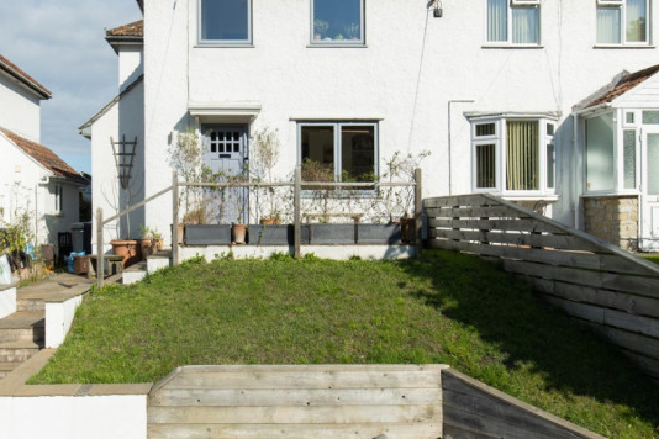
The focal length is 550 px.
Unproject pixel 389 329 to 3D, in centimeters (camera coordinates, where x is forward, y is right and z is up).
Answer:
(647, 68, -128)

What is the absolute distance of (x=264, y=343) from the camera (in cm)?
618

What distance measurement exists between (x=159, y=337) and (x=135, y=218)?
25.8 feet

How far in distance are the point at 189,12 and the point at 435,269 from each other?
7.65m

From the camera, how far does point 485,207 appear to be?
8.48 m

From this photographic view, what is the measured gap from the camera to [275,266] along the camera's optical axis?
28.7 feet

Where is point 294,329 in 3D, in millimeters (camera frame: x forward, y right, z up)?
(6499, -424, -1294)

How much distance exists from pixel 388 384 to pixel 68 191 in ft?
50.9

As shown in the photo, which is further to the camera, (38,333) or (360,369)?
(38,333)

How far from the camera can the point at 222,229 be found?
958cm

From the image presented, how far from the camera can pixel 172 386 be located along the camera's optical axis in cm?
521

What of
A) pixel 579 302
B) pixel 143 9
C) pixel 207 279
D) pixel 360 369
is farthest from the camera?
pixel 143 9

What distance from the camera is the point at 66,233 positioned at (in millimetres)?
16033

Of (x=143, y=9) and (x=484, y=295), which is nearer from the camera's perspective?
(x=484, y=295)

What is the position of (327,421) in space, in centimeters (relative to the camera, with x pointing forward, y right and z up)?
(533, -3, -193)

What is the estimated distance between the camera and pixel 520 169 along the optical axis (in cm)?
1251

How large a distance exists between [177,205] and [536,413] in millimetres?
6182

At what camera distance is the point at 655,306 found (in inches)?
214

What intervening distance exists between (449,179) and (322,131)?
9.92 feet

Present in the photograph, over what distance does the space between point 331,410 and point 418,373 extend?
923mm

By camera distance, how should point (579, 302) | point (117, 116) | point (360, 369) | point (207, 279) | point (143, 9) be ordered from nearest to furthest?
point (360, 369)
point (579, 302)
point (207, 279)
point (143, 9)
point (117, 116)

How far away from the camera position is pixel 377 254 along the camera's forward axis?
9.71 metres

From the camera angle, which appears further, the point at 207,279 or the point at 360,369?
the point at 207,279
